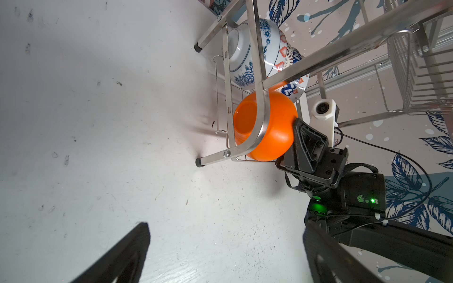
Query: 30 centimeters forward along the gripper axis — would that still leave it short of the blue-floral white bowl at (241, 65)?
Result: no
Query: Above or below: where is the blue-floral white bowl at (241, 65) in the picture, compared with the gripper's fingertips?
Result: above
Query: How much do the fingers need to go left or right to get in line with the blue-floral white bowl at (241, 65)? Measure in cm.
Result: right 2.9 centimeters
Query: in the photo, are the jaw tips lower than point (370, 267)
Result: no
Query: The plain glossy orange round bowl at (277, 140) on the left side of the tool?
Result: no
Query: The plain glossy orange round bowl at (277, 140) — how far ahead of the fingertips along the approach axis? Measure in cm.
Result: 13.2 centimeters
